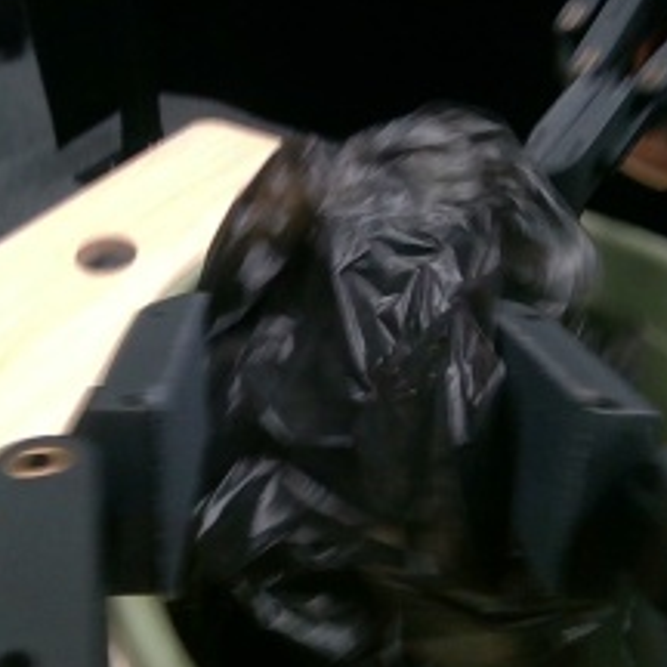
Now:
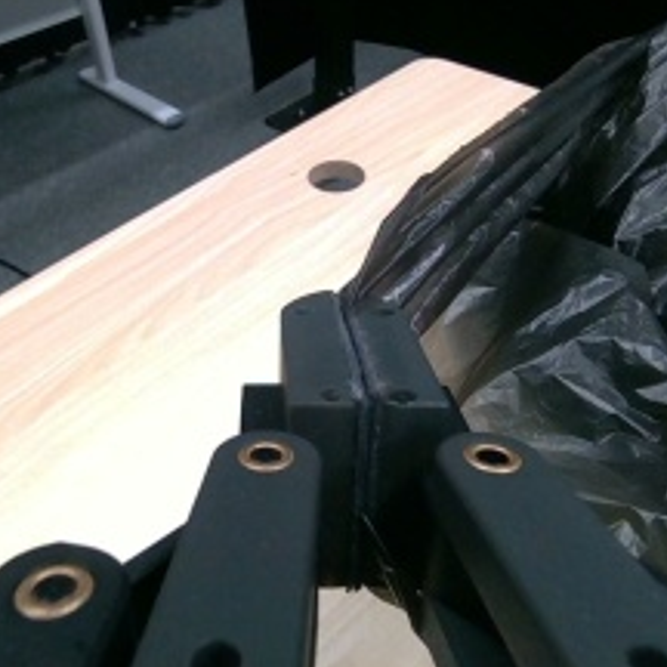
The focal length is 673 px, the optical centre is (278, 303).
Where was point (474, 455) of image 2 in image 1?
on the gripper
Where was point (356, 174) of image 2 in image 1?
[128, 251]
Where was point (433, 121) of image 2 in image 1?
[209, 189]
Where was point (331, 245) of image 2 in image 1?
[99, 333]
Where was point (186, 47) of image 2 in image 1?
out of view
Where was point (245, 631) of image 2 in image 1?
on the gripper
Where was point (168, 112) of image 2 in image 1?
out of view
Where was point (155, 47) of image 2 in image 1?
out of view
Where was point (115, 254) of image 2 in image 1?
out of view
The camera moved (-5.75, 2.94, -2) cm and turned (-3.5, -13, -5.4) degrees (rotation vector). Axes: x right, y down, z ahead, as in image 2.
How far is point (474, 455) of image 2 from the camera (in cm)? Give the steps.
Match in image 1: it moves with the camera, so can't triangulate
Estimated depth ~ 7.2 cm
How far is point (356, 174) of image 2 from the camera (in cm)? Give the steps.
Match in image 1: (128, 251)
Lens distortion: small
With the camera's turn undone = (128, 251) rotated by (3.5, 13, 5.4) degrees = (290, 204)
Disparity in x = 290 - 356 = -66 px
Pixels from centre = 290 - 278 = 12 px
Depth = (focal length * move right - pixels from centre * move ahead) / disparity = (673 * (-5.75) - 12 * (-2)) / (-66) = (-3869.75 - (-24)) / (-66) = -3845.75 / (-66) = 58.3 cm
